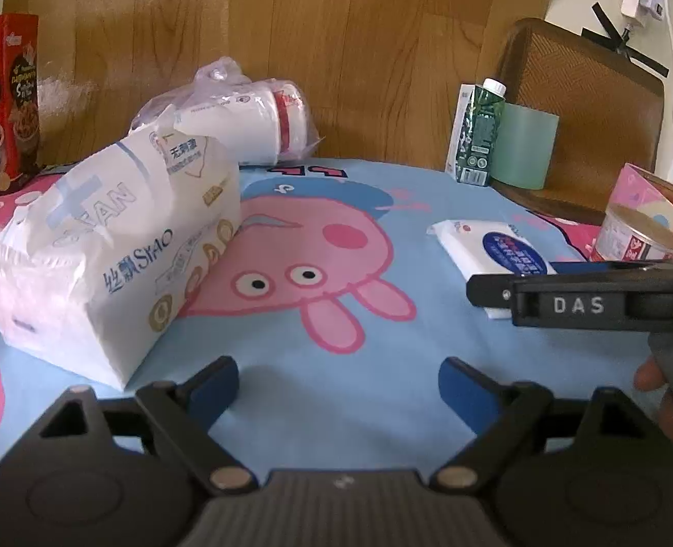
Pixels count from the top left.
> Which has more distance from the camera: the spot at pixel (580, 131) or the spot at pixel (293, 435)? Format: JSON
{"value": "spot at pixel (580, 131)"}
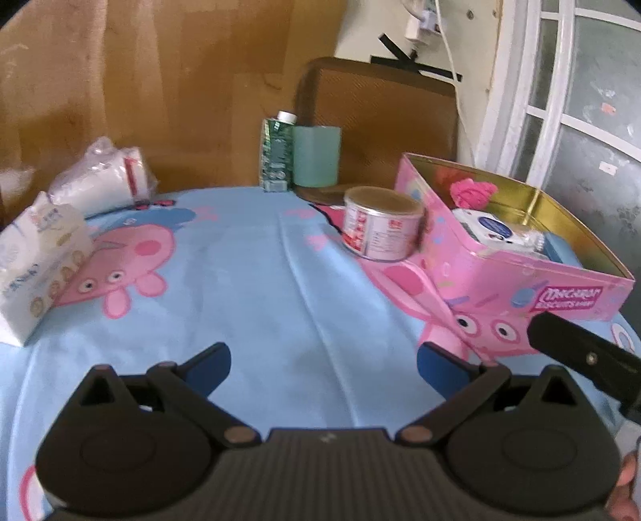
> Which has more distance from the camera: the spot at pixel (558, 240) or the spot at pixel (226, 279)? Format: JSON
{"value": "spot at pixel (558, 240)"}
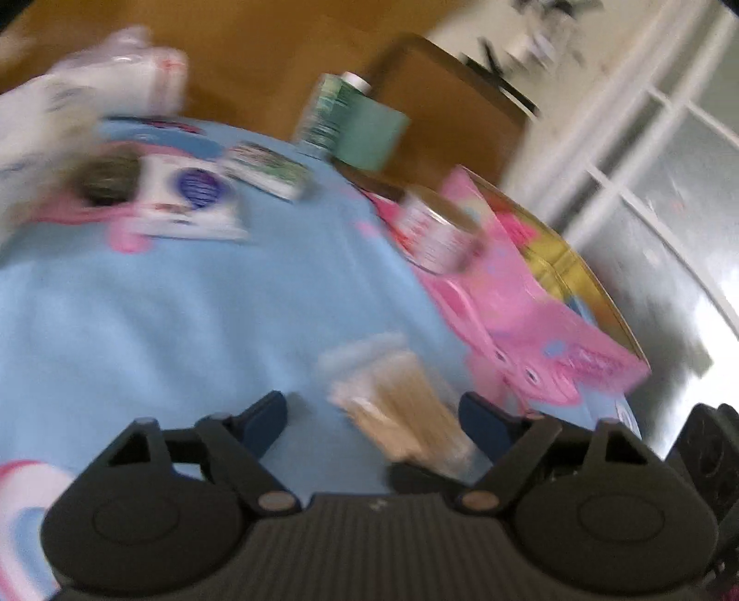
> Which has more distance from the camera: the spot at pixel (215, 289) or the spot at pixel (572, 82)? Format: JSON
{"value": "spot at pixel (572, 82)"}
